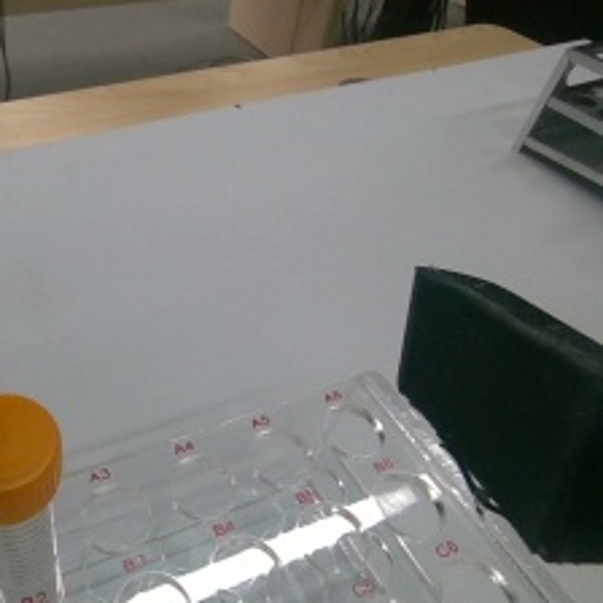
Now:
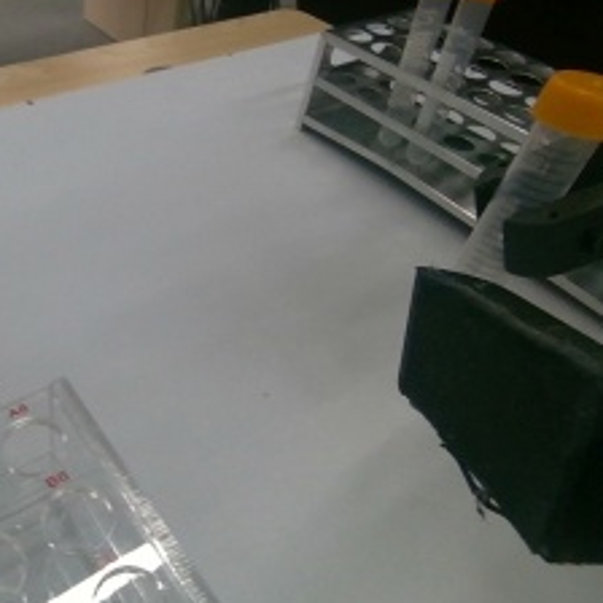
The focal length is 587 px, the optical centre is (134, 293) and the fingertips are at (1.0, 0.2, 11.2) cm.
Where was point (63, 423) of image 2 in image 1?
[378, 413]
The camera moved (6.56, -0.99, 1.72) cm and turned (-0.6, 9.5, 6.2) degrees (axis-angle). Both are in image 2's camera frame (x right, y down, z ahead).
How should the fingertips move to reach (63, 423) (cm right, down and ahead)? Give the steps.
Match in image 1: (378, 413)
Lens distortion: small
With the camera's turn undone = (378, 413) rotated by (0.6, -9.5, -6.2) degrees = (280, 380)
Shift in x = 280 - 63 = 217 px
Pixels from centre = 280 - 134 = 146 px
Depth = (focal length * move right - pixels from centre * move ahead) / shift = (587 * 6.56 - 146 * 1.72) / 217 = (3850.72 - 251.12) / 217 = 3599.6 / 217 = 16.6 cm
Right of the camera = (x - centre x) * depth / focal length = (63 - 134) * 16.6 / 587 = -2.0 cm
Down from the camera = (y - centre y) * depth / focal length = (423 - 293) * 16.6 / 587 = 3.7 cm
Offset = (right, down, depth) - fingertips = (-2.0, 3.7, 16.6) - (1.0, 0.2, 11.2) = (-3.0, 3.5, 5.4) cm
Between the fingers? no
